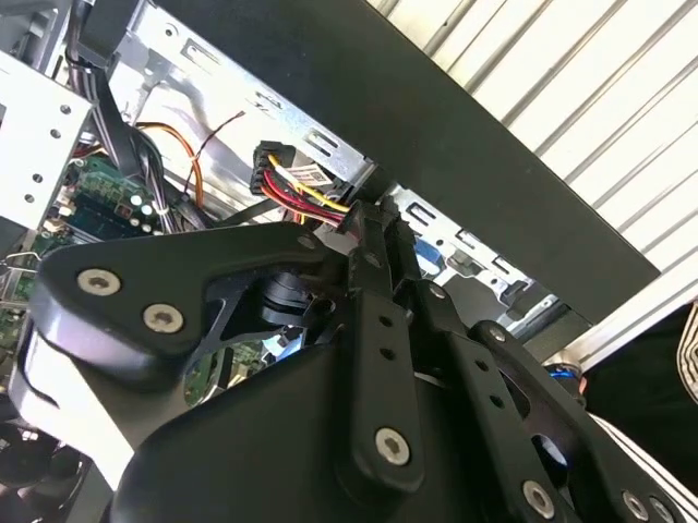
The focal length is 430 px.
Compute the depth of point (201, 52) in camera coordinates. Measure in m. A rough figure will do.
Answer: The depth is 0.13 metres.
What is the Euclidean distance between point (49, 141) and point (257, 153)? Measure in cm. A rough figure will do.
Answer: It's about 7 centimetres.
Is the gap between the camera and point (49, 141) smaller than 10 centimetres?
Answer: No.
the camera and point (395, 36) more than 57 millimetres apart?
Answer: Yes.
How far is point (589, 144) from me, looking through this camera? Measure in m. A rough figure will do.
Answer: I'd estimate 0.34 metres.
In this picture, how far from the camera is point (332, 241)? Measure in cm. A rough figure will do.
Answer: Around 13 centimetres.
